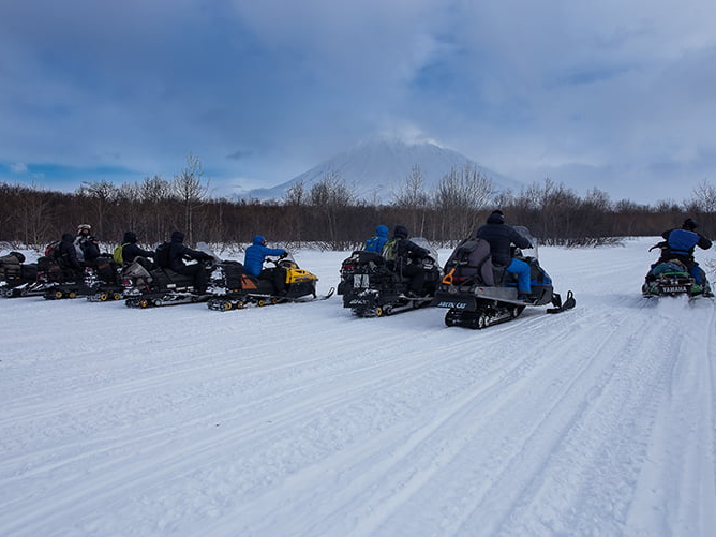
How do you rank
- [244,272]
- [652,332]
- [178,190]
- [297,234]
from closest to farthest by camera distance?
[652,332]
[244,272]
[178,190]
[297,234]

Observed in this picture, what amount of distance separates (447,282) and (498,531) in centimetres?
509

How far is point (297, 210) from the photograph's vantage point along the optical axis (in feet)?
104

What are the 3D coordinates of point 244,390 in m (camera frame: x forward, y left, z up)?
(4.03, 1.01, -1.09)

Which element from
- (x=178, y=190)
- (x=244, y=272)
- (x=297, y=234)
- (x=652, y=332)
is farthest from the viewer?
(x=297, y=234)

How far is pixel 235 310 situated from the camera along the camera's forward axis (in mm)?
9006

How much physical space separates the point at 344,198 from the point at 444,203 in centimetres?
963

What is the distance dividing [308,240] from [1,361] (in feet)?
88.2

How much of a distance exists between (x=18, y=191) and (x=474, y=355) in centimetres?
3602

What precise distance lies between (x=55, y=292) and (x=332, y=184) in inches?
923

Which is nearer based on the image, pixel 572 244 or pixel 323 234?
pixel 323 234

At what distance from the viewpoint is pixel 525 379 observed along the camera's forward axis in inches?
167

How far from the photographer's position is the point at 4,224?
83.4 ft

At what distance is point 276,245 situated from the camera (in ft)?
94.5

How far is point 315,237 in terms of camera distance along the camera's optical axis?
31734mm

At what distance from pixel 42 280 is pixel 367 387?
399 inches

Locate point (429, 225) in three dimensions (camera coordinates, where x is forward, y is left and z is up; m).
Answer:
(37.66, -6.00, 3.61)

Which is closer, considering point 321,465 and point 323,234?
point 321,465

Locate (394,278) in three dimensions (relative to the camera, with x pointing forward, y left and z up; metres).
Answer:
(8.45, -0.70, -0.18)

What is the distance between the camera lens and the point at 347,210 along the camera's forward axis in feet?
104

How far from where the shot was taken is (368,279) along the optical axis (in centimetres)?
812

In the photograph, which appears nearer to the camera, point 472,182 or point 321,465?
point 321,465

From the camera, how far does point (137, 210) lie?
80.6ft
